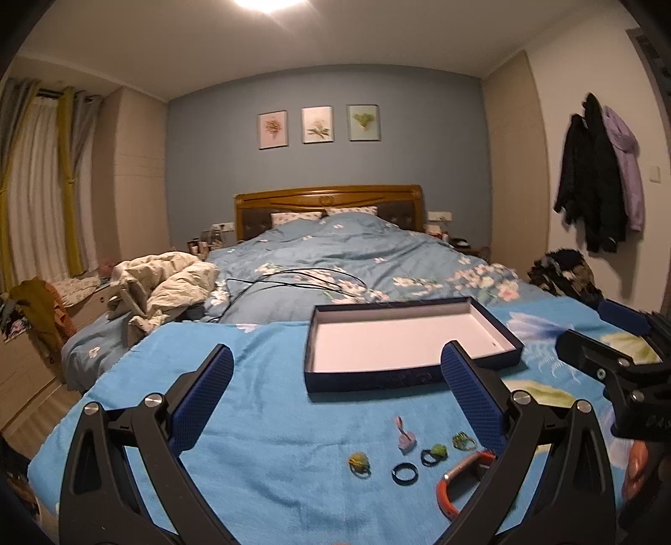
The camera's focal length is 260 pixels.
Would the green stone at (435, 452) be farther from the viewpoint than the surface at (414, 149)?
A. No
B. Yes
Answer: A
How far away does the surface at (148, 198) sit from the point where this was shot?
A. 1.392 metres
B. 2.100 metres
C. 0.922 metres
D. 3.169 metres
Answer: B
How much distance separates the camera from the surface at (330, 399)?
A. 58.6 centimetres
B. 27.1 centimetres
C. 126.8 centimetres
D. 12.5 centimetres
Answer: B
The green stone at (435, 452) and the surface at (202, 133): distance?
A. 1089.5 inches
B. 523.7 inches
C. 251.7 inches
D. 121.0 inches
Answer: D
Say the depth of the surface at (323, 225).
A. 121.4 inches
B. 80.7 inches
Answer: B
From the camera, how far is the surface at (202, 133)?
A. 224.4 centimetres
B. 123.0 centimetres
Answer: A
